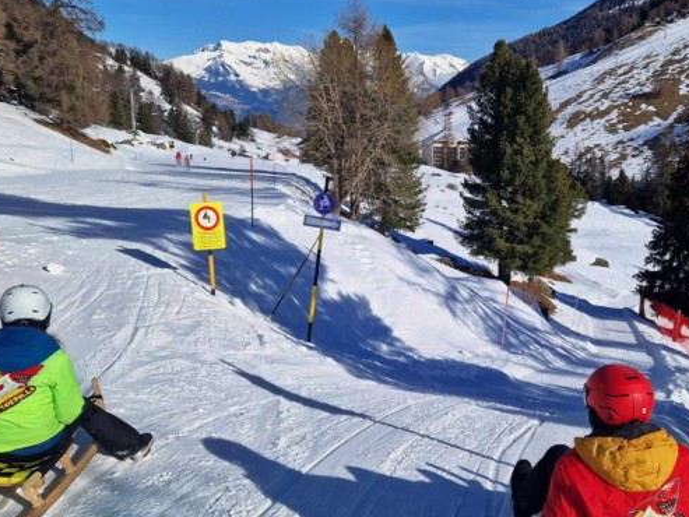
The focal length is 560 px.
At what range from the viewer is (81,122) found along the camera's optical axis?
48432 millimetres

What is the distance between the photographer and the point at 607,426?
251 cm

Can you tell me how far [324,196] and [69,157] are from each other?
2927 centimetres

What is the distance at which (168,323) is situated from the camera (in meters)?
9.67

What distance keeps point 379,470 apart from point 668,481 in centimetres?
293

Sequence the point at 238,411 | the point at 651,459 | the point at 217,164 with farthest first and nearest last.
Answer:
the point at 217,164 > the point at 238,411 > the point at 651,459

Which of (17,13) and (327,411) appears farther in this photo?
(17,13)

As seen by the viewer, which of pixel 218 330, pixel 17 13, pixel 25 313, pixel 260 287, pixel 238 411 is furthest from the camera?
pixel 17 13

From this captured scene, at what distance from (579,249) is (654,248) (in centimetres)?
1834

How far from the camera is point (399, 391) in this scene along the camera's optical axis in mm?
8169

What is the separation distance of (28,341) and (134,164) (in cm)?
4086

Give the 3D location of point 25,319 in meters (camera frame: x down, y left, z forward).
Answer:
(0.46, 2.22, 4.34)

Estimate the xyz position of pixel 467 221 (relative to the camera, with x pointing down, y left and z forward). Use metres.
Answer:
(-1.67, -5.75, 25.59)

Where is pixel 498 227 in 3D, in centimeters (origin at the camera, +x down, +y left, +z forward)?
(-137, -688, 2438)

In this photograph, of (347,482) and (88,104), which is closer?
(347,482)

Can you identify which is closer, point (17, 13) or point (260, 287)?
point (260, 287)

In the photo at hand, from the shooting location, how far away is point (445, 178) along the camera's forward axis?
73.9 m

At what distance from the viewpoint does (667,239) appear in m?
27.5

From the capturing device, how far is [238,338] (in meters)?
9.66

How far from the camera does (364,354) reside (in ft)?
39.5

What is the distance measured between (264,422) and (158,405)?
125cm

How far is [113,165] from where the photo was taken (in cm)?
3821

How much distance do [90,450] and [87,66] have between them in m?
47.2
